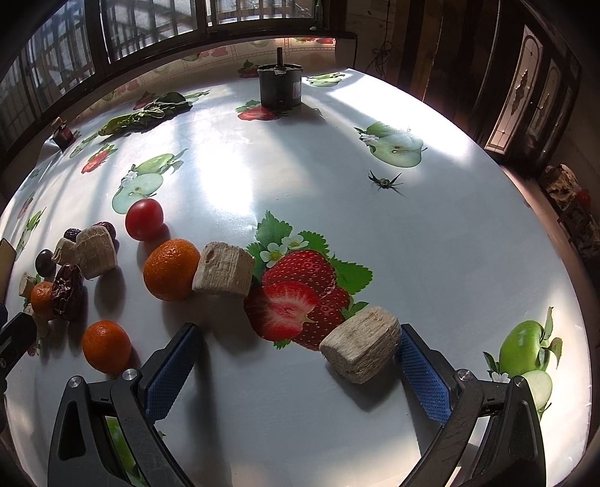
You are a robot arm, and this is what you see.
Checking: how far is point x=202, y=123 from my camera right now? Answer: I'd estimate 24.5 cm.
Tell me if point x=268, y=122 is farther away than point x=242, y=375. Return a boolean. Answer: True
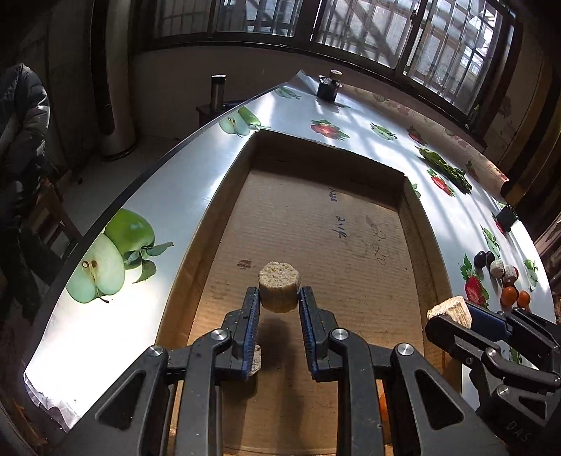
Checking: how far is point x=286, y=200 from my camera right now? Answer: I'd estimate 21.7 cm.
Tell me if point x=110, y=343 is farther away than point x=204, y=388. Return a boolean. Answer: True
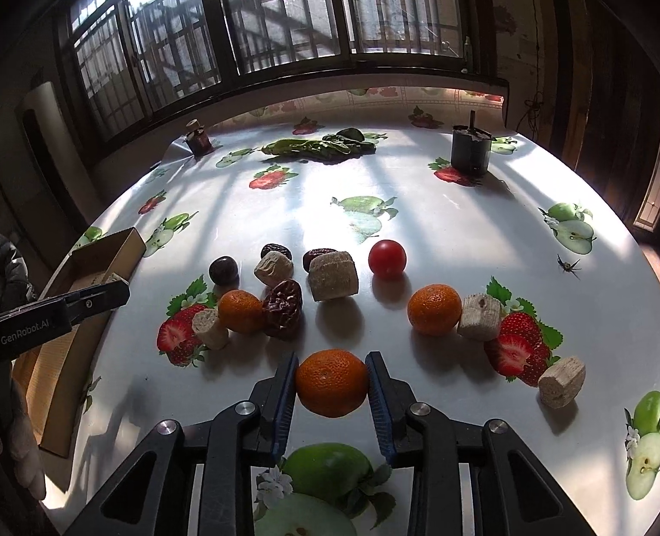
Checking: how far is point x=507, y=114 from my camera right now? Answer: I'd estimate 93.7 cm.
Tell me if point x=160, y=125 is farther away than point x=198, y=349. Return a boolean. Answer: True
